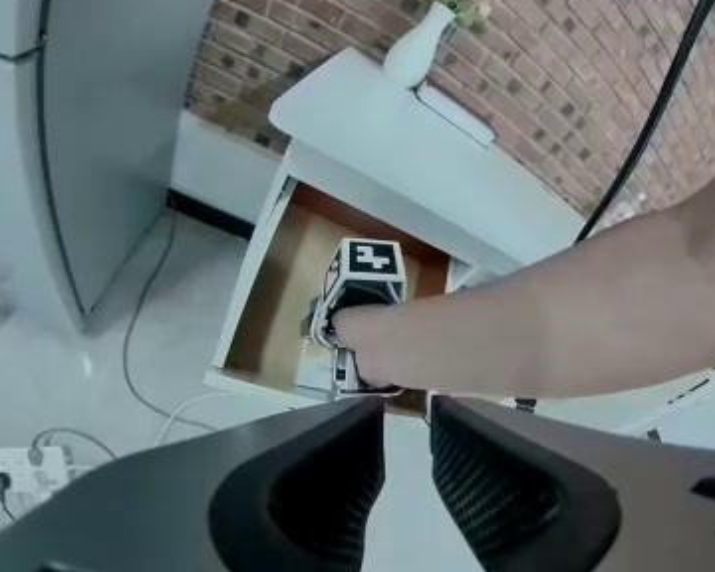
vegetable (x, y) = no vegetable in view
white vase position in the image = column 428, row 48
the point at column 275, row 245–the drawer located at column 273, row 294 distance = 8.1 centimeters
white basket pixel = no white basket visible
